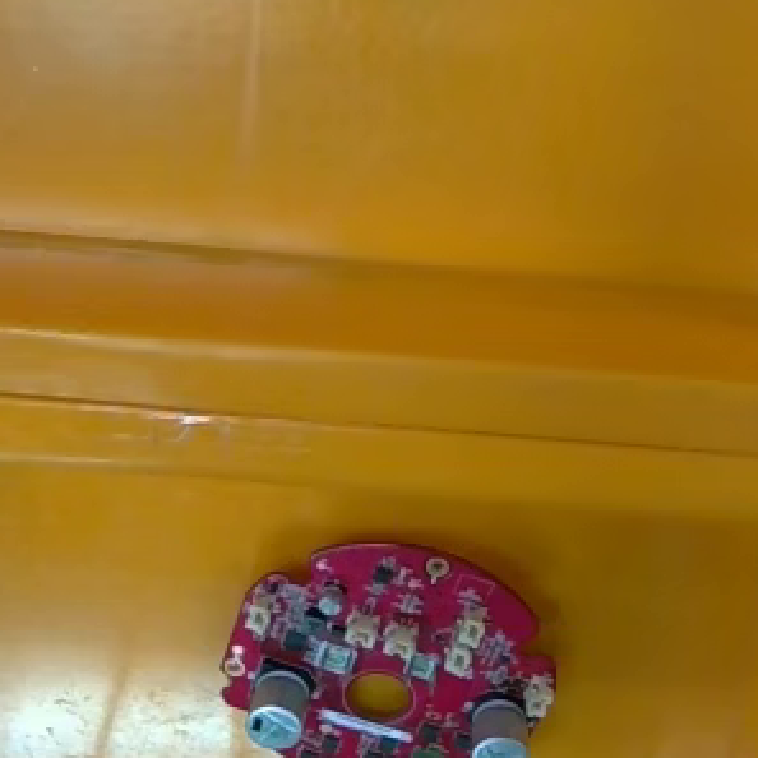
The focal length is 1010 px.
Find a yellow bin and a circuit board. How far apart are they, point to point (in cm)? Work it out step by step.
Yellow bin: pixel (626, 105), depth ≈ 24.8 cm
Circuit board: pixel (445, 639), depth ≈ 27.6 cm
Offset across the image ≈ 14.7 cm
Depth offset = 27.6 - 24.8 = 2.8 cm
Straight-line distance = √(offset across the image² + depth offset²) = √(14.7² + 2.8²) = 15.0 cm
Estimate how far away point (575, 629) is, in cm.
29.0
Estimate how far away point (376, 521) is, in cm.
28.0
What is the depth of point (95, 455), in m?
0.207
